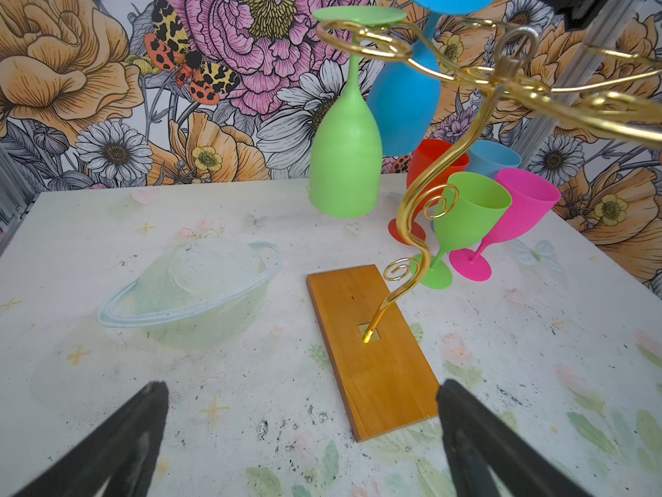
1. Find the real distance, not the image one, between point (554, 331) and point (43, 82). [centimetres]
89.4
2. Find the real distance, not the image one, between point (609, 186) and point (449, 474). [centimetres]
71.2
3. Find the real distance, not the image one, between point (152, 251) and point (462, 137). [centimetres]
46.2
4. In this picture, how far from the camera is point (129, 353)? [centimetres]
33.3
